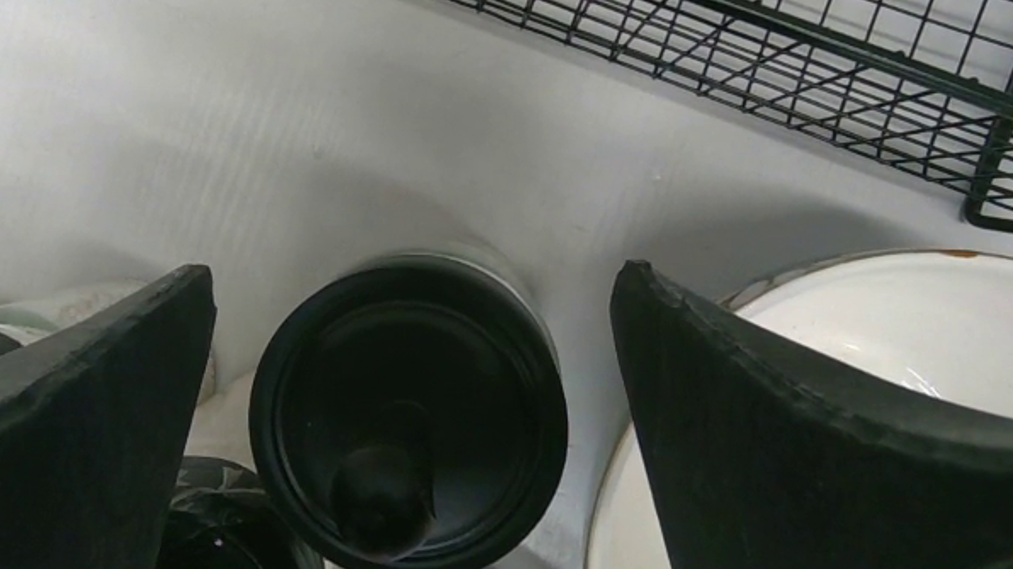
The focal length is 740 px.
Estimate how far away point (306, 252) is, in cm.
25.6
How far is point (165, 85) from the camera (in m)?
0.261
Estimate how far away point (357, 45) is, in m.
0.256
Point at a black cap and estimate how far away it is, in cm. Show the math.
Position in the image: (405, 413)
Edges: (264, 477), (556, 370)
Apparent size = √((556 − 264)² + (477 − 370)²) = 311 px
Physical size ≈ 6.1 cm
Distance = focal length × physical size ÷ apparent size = 740 × 6.1 ÷ 311 = 14.5 cm
